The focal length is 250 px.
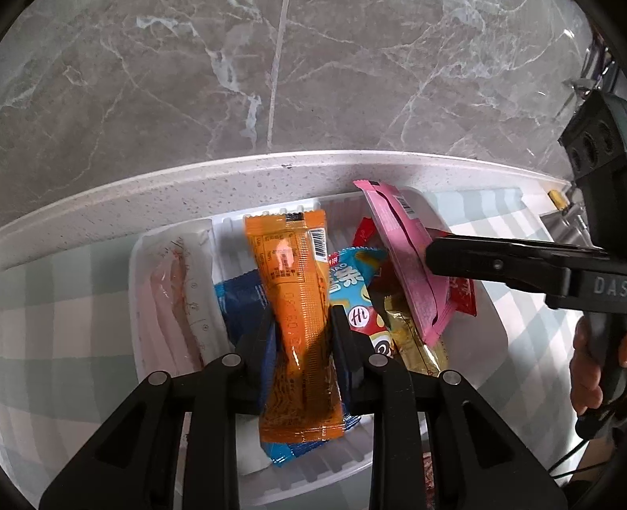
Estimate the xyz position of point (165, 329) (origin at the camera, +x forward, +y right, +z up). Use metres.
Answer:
(0.110, -0.078, -0.040)

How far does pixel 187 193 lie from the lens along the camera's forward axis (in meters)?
0.168

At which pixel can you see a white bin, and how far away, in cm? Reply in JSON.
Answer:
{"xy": [486, 310], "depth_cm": 18.1}

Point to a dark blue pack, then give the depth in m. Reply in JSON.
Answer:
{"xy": [240, 298], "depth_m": 0.156}

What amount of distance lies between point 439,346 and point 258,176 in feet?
0.603

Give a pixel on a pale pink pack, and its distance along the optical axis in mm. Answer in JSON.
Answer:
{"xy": [172, 303], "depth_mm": 119}

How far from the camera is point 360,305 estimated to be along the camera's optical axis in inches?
5.22

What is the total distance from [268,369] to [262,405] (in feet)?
0.056

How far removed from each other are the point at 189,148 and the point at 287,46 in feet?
0.324

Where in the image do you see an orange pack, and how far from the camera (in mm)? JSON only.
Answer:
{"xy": [300, 315], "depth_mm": 104}

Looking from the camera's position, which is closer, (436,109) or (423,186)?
(436,109)

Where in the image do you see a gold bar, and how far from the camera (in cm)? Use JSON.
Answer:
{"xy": [411, 333], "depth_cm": 14.8}

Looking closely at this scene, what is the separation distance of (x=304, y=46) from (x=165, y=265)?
0.537 ft

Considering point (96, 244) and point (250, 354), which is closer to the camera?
point (250, 354)

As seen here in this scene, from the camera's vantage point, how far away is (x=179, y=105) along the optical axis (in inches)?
4.75

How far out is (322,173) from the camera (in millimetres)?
202

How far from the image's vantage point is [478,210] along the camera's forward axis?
30.2cm

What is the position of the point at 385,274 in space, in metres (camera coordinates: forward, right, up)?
(0.160, 0.048, -0.013)

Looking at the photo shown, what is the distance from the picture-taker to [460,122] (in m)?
0.208

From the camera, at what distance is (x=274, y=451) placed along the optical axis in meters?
0.104

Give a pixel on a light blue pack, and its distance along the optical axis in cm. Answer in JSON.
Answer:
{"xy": [351, 282], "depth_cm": 13.9}

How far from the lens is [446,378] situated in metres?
0.065

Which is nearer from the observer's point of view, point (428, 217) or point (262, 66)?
point (262, 66)
